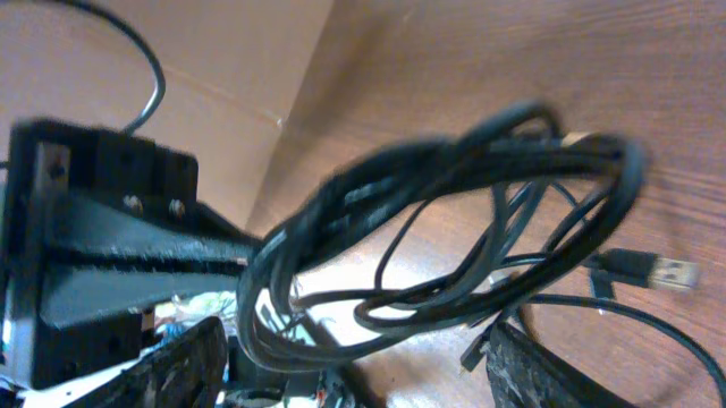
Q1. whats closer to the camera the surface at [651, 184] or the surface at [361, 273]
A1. Should be the surface at [651, 184].

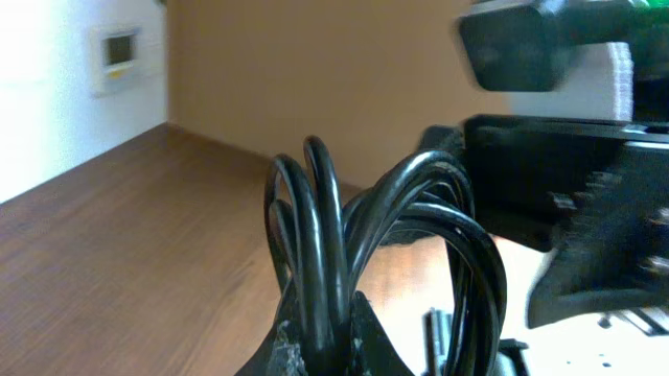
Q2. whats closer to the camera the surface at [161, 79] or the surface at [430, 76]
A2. Should be the surface at [430, 76].

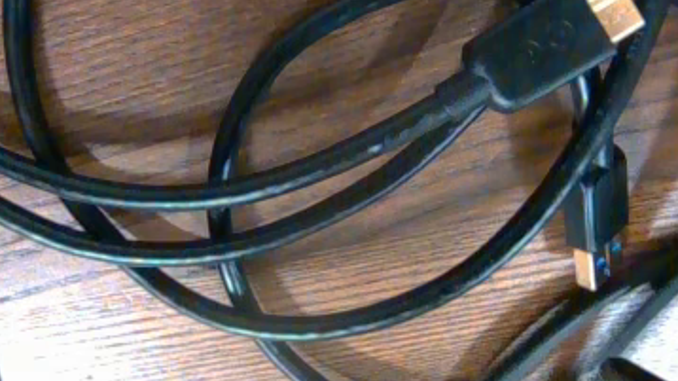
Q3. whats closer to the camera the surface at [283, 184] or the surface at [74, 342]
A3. Should be the surface at [283, 184].

